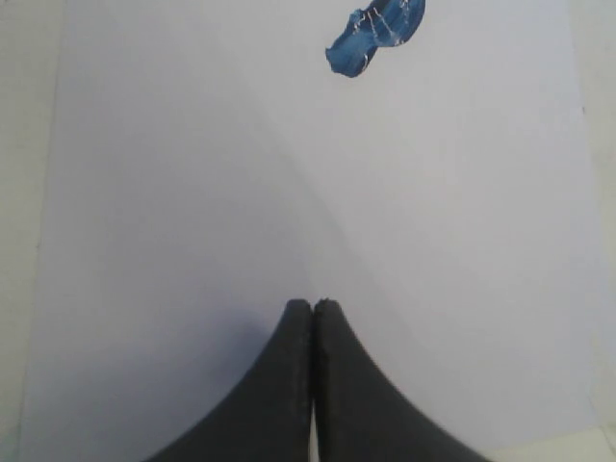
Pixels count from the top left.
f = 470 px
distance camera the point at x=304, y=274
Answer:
The distance from the camera to the point at x=304, y=274 is 14.3 cm.
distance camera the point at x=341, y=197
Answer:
The distance from the camera to the point at x=341, y=197 is 15.6 cm.
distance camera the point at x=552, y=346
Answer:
The distance from the camera to the point at x=552, y=346 is 18.6 cm.
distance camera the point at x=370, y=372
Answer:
The distance from the camera to the point at x=370, y=372 is 8.4 cm.
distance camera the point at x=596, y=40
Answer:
The distance from the camera to the point at x=596, y=40 is 25.4 cm.
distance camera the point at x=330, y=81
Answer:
The distance from the camera to the point at x=330, y=81 is 16.7 cm.
